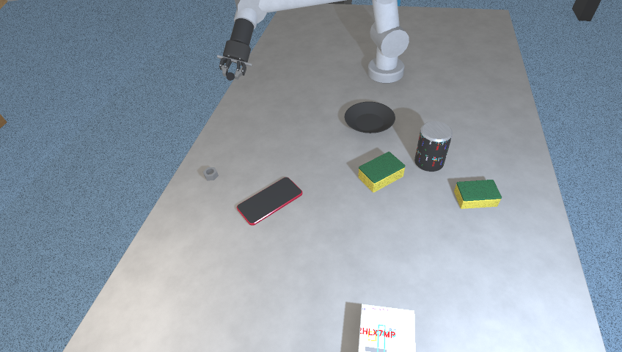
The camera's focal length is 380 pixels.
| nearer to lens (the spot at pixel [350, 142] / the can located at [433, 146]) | The can located at [433, 146]. |
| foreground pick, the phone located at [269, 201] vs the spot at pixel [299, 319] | The spot at pixel [299, 319]. |
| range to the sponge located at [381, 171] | 91 cm. |
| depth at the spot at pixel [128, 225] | 171 cm. |
